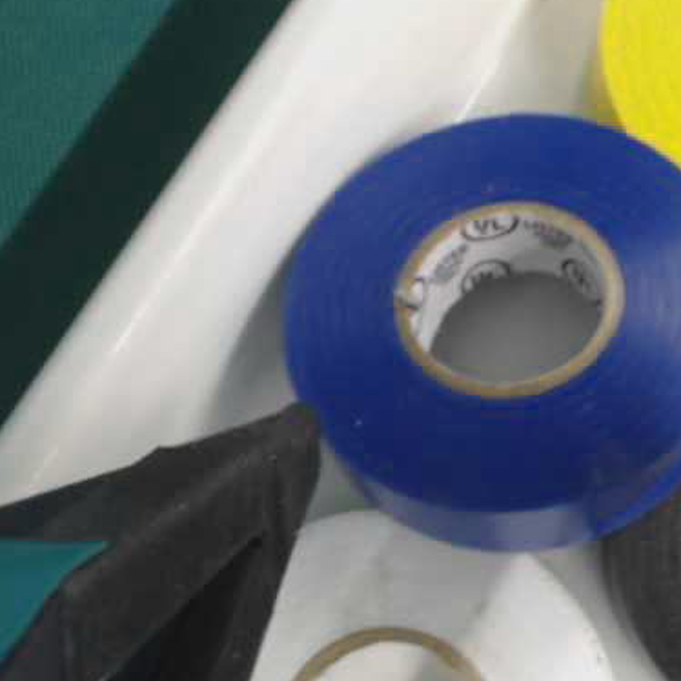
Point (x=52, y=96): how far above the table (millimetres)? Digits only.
0
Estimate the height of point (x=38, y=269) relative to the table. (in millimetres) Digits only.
0
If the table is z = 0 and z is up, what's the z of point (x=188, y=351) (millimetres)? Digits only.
22
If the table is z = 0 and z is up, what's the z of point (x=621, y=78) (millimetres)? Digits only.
20
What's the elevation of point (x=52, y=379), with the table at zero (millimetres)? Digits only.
43
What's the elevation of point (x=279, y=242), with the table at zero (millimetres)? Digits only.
19
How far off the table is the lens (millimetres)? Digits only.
211
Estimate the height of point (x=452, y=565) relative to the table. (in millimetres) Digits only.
18
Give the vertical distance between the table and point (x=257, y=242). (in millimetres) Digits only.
26
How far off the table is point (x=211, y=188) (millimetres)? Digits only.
45
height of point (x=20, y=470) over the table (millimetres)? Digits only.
43
